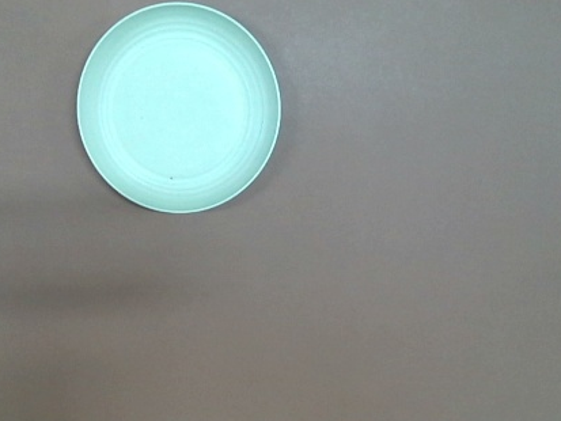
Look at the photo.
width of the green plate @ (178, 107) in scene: 0.23 m
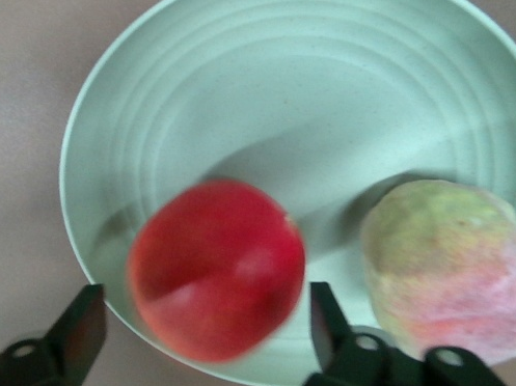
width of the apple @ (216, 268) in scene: 0.08 m
